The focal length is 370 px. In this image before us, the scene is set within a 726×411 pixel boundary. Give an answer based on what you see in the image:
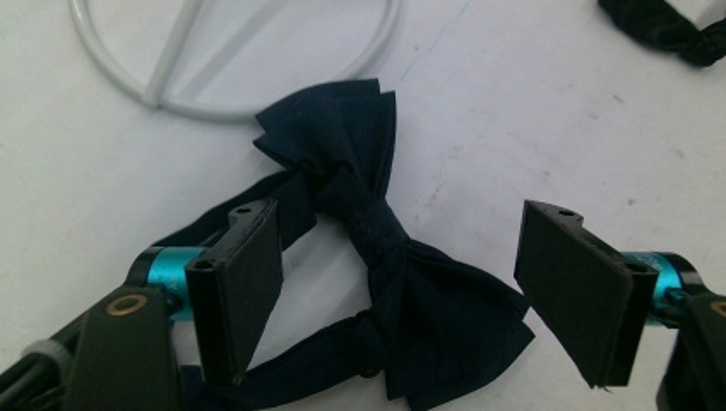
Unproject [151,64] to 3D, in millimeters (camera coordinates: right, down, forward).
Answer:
(-83, -55, 145)

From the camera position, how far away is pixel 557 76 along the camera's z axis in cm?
15.5

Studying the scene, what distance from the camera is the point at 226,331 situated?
0.067 meters

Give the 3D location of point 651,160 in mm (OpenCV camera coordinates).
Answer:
(117, -18, 149)

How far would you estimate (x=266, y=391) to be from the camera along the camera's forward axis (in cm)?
11.0

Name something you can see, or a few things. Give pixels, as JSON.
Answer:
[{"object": "navy bow tie", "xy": [377, 249]}]

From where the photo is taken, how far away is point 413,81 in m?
0.150

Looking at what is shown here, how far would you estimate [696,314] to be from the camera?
60mm

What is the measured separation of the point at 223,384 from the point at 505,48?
0.158 metres

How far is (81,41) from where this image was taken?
0.146 metres

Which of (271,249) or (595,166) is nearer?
(271,249)

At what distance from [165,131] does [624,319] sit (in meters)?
0.149

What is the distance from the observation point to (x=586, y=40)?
6.30 inches

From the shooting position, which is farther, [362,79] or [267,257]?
[362,79]

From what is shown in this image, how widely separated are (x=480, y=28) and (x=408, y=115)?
0.173 feet

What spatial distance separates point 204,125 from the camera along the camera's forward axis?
0.140 meters

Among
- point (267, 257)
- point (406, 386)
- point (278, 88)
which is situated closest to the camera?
point (267, 257)
